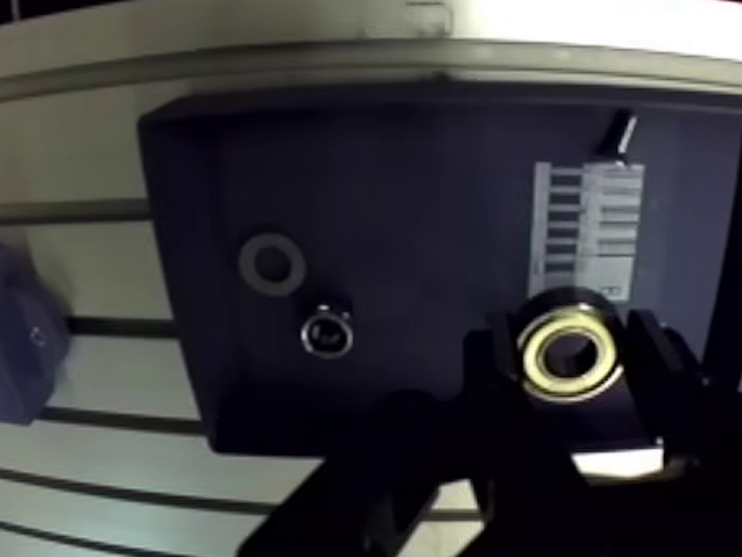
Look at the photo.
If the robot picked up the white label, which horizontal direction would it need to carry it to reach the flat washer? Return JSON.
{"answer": "left"}
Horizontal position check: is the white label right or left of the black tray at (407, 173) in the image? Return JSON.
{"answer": "right"}
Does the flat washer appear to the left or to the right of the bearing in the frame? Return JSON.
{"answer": "left"}
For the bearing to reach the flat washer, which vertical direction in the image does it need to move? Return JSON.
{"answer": "up"}
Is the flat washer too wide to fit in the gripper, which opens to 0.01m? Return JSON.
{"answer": true}
